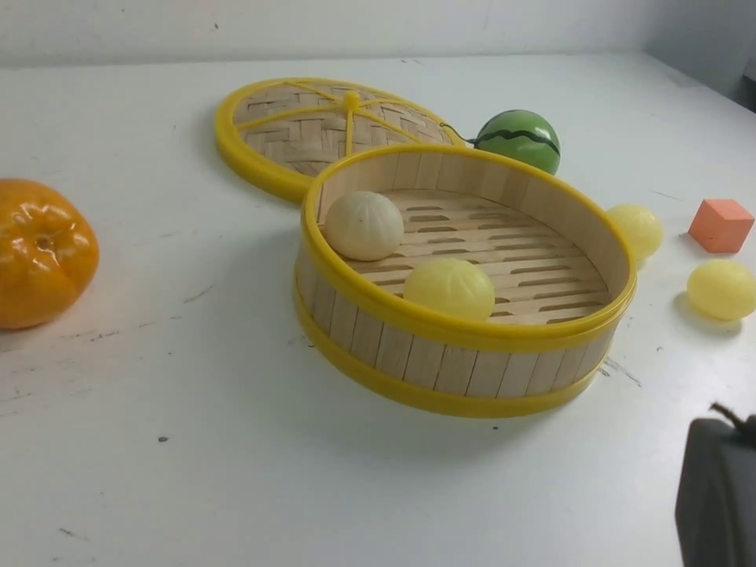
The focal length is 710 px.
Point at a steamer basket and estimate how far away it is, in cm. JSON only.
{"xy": [493, 213], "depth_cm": 53.6}
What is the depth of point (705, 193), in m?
0.728
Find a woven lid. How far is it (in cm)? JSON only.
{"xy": [293, 123], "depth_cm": 57.8}
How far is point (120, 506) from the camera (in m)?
0.320
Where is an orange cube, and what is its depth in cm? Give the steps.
Pixel: (724, 221)
Endpoints: (708, 251), (734, 200)
Span in pixels = sqrt((734 - 708)^2 + (251 - 200)^2) = 57 px
Real span ≈ 5.1 cm
Distance from the camera = focal length * real span / span in pixels = 710 * 5.1 / 57 = 63.5 cm
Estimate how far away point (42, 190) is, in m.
0.379
